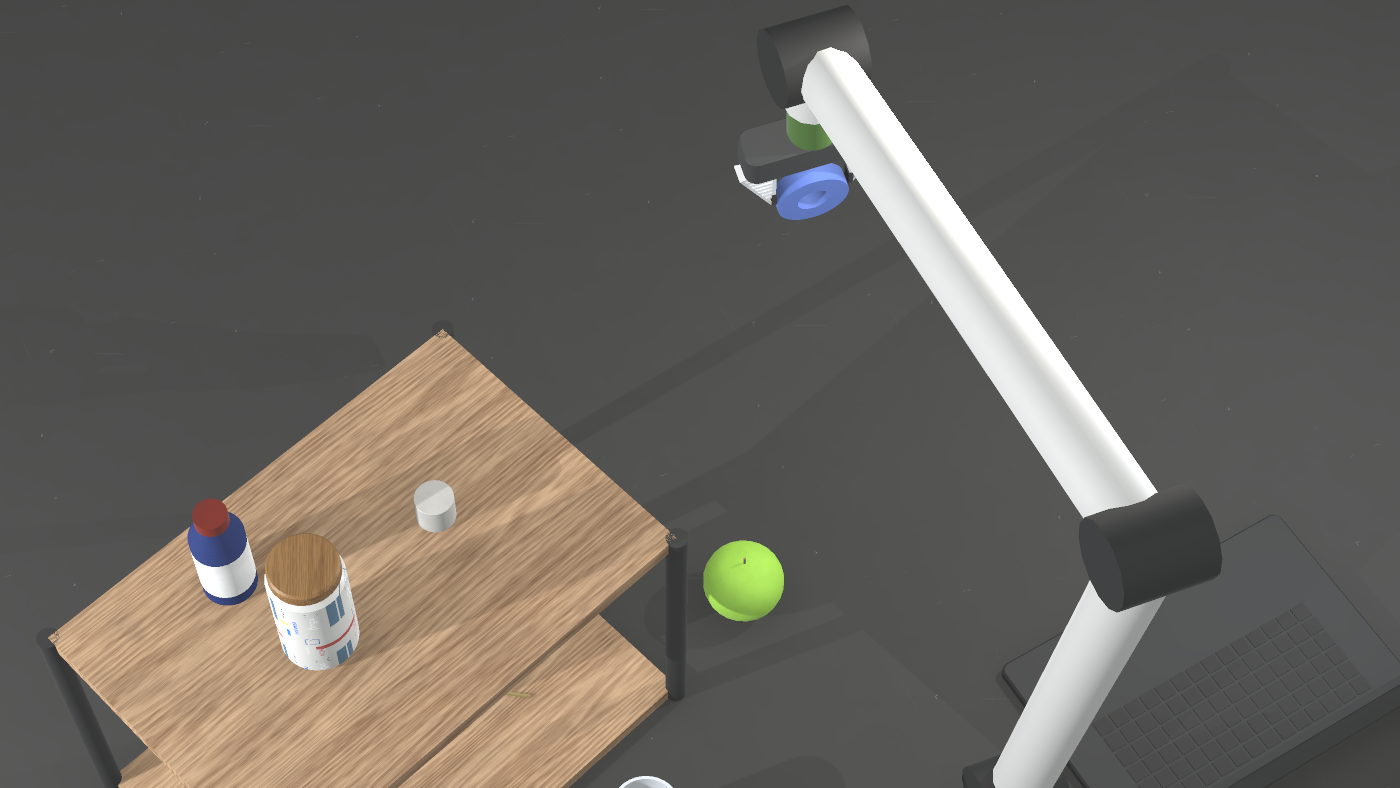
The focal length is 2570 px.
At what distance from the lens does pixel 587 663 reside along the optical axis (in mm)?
2561

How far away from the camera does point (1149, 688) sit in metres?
2.558

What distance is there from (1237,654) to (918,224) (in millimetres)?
743

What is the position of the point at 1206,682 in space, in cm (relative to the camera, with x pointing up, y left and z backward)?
(-28.8, -50.6, -256.1)

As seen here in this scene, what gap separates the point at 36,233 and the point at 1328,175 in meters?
1.455

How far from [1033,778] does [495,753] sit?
54.4 cm

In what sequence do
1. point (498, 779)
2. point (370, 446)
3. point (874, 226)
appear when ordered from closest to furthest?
point (370, 446) → point (498, 779) → point (874, 226)

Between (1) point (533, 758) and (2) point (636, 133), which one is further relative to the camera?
(2) point (636, 133)

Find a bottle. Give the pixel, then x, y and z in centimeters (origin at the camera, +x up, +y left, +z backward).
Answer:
(221, 554), at (-13.6, 40.6, -217.9)

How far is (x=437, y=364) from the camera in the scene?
2.387 meters

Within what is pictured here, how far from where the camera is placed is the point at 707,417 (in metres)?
2.734

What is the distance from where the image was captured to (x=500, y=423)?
92.68 inches

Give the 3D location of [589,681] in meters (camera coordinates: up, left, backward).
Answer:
(-0.286, 0.110, -2.550)

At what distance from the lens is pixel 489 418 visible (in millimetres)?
2357

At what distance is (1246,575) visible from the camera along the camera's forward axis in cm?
262.7

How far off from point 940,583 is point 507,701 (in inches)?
18.13

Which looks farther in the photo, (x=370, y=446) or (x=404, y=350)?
(x=404, y=350)

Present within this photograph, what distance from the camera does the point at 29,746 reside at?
2.523 meters
